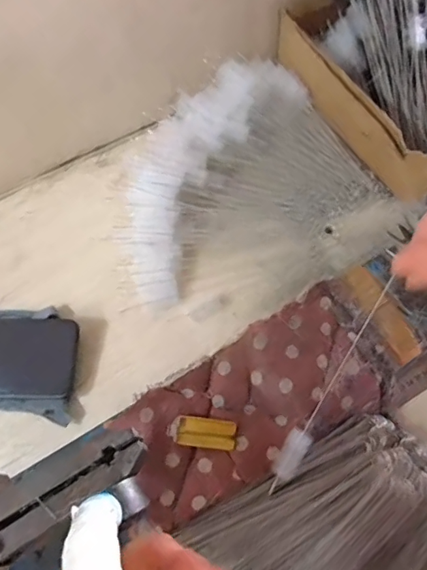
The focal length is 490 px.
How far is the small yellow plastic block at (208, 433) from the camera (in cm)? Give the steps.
Edges: (172, 429), (236, 437)
Actual size ≈ 5.4 cm
Size in the image = √((236 − 172)² + (437 − 429)²) = 64 px
Distance = focal length × actual size / size in the image = 490 × 5.4 / 64 = 41.3 cm
